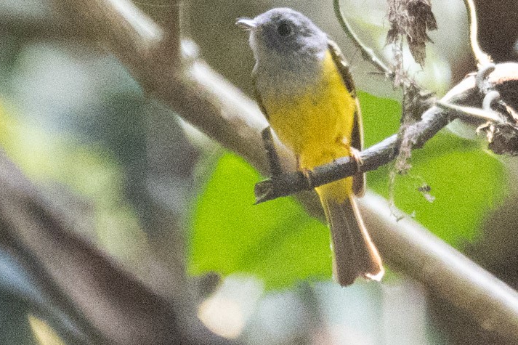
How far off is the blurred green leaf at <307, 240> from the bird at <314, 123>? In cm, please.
5 cm.
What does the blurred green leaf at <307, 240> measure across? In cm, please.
8 cm.
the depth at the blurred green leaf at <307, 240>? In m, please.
0.49 m.
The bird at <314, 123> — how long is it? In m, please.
0.12 m.
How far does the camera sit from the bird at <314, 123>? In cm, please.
47 cm.
